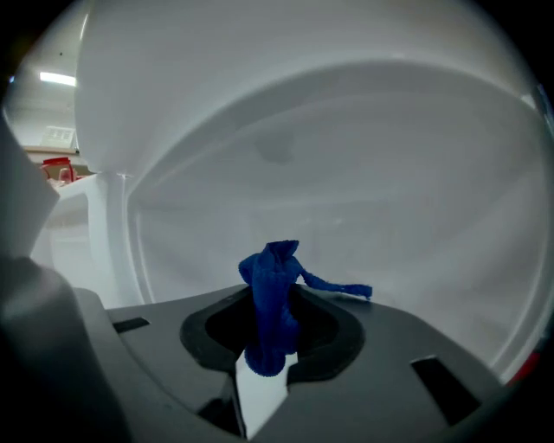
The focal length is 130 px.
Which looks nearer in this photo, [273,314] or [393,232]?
[273,314]

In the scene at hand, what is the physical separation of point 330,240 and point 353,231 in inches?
1.26

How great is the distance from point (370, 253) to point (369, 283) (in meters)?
0.04

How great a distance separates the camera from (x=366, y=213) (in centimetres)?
14.4

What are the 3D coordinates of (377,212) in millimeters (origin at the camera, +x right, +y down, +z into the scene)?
(124, -9, 139)

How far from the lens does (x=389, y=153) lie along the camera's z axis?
12.5 centimetres

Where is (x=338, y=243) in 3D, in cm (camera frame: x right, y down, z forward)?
(7.8, 3.1, 15.8)

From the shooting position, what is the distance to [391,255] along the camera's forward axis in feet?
0.44

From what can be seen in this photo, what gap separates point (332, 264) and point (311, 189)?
0.10 m

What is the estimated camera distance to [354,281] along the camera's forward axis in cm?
15.3

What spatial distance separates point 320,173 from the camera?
6.12 inches

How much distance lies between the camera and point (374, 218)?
14.1 cm

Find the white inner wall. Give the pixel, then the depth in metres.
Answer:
(346, 172), 0.146 metres

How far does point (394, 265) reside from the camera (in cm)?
13.3

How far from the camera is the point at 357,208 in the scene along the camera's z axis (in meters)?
0.15

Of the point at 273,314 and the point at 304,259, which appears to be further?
the point at 304,259

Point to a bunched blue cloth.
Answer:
(273, 281)

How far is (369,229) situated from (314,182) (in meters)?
0.09

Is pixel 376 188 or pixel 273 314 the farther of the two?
pixel 376 188
